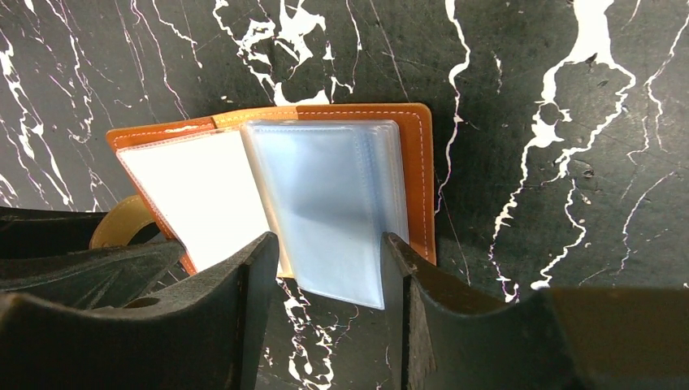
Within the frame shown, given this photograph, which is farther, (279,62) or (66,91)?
(66,91)

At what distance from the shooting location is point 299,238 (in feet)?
0.565

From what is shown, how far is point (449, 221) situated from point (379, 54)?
7.4cm

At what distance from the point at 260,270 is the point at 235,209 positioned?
76 millimetres

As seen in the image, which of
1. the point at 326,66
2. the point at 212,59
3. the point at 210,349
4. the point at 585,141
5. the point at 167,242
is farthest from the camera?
the point at 167,242

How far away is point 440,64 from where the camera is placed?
120 mm

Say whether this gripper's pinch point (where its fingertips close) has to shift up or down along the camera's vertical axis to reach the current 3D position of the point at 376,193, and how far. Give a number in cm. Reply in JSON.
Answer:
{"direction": "up", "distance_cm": 2.0}

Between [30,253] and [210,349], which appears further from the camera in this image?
[30,253]

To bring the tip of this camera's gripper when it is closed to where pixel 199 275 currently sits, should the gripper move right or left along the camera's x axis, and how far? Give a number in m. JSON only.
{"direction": "left", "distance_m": 0.032}

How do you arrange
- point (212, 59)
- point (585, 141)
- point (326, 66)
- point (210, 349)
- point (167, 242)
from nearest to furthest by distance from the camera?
1. point (210, 349)
2. point (585, 141)
3. point (326, 66)
4. point (212, 59)
5. point (167, 242)

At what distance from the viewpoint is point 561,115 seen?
113 millimetres

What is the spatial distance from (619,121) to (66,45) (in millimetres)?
261

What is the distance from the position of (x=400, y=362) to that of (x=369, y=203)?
66mm

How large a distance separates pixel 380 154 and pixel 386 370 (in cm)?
16.3

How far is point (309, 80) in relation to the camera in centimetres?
14.4

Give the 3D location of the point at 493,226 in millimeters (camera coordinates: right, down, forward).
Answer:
(61, 11, 144)

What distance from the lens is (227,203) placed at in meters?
0.179

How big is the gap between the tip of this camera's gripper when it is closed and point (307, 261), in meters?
0.036

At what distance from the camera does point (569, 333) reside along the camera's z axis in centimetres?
3.1

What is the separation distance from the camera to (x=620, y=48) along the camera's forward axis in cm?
9.9

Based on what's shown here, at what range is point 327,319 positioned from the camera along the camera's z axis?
226 millimetres

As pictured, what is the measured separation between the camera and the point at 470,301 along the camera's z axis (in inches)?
2.87

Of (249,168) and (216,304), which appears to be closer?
(216,304)

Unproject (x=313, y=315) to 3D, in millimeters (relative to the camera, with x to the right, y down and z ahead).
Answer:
(-21, 77, 231)

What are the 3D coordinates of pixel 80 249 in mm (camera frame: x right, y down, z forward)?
(-148, 28, 195)

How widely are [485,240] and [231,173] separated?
119 millimetres

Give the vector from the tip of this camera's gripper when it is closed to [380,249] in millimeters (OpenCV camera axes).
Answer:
(23, 4, 0)
